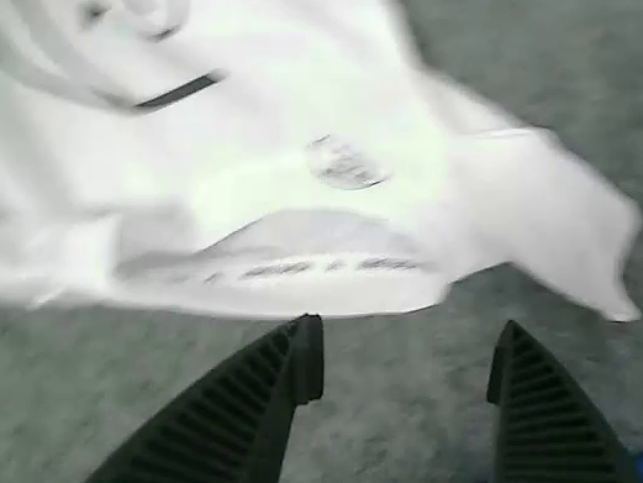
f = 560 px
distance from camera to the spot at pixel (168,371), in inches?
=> 10.0
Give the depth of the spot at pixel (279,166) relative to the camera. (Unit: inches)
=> 9.4
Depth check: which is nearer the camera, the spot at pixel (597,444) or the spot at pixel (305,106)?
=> spot at pixel (597,444)
